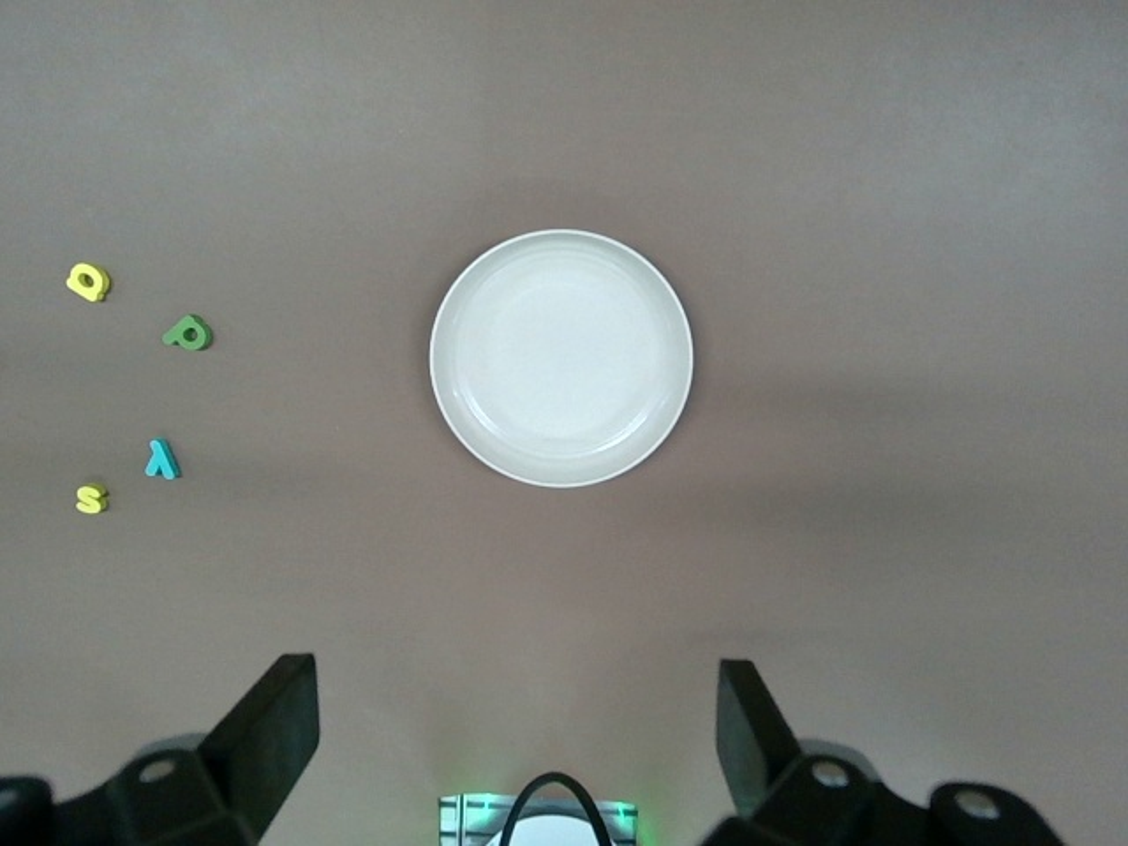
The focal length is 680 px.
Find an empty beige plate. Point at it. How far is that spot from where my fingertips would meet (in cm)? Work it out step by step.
Where the fingertips would meet: pixel (523, 674), depth ≈ 16.4 cm
Empty beige plate: pixel (561, 358), depth ≈ 53.6 cm
Forward = object depth - fingertip depth = 53.6 - 16.4 = 37.2 cm
Right of the fingertips ≈ 0.5 cm
Down from the fingertips ≈ -11.2 cm
Total distance = √(forward² + right² + down²) = √(37.2² + 0.5² + (-11.2)²) = 38.9 cm
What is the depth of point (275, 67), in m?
0.48
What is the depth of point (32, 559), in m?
0.59
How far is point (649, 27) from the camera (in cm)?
46.9
